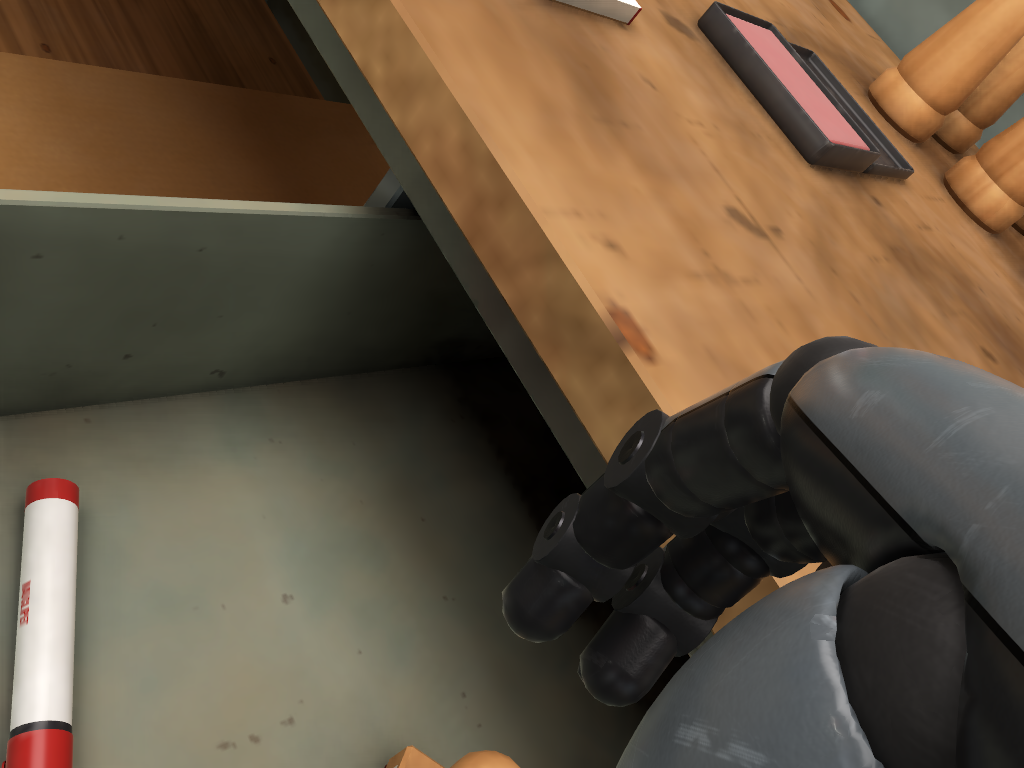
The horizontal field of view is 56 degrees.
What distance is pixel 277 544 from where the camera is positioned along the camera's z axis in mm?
396

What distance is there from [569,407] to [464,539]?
151mm

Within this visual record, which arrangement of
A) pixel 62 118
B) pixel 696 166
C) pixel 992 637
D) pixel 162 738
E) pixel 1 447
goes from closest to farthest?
pixel 992 637, pixel 162 738, pixel 1 447, pixel 696 166, pixel 62 118

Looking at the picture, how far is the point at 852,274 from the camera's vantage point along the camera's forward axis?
444 mm

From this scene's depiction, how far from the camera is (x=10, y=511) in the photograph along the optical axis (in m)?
0.34

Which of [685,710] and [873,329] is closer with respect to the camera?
[685,710]

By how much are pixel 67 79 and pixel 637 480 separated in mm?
959

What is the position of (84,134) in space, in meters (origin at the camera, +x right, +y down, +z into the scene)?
(-0.406, -0.237, 0.917)

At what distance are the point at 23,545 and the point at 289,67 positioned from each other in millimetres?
1186

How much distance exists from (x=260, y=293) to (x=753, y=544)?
250 millimetres

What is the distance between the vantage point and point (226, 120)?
1.06 metres

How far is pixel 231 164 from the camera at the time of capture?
1.02m

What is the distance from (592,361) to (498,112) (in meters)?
0.10

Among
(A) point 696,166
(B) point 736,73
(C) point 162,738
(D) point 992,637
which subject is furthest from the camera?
(B) point 736,73

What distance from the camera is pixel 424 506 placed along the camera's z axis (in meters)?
0.46

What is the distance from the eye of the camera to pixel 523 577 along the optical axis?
191mm

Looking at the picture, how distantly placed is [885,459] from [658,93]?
0.37 m

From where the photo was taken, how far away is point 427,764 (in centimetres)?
35.3

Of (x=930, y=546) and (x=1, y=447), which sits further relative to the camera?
(x=1, y=447)

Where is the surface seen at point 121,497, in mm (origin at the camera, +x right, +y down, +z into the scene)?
(-148, 43, 367)

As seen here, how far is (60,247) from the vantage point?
297 mm

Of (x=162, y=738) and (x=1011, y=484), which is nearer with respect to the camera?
(x=1011, y=484)

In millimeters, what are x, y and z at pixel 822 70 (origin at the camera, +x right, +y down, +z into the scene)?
(206, -208, 640)
